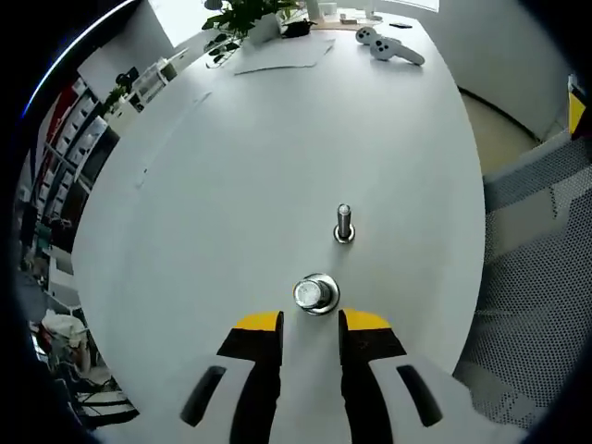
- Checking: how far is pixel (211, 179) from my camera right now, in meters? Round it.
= 0.25
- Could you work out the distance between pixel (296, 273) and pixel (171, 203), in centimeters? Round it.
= 23
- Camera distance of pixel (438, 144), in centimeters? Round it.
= 21
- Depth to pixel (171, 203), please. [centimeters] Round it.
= 25
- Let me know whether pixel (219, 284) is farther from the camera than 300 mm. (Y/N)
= N
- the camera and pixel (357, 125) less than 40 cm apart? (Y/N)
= Y
